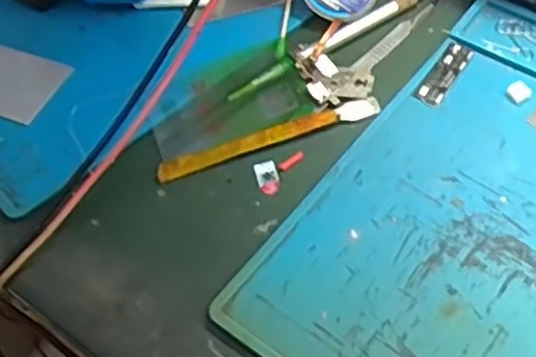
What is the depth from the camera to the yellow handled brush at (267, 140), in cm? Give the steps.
Edge pixels: (156, 174), (377, 103)
Real size across the view ≈ 12.3 cm
Size in the image = √((377 - 156)² + (174 - 103)²) = 232 px
Focal length ≈ 710 px
Distance from the camera = focal length × real size / size in the image = 710 × 12.3 / 232 = 37.6 cm
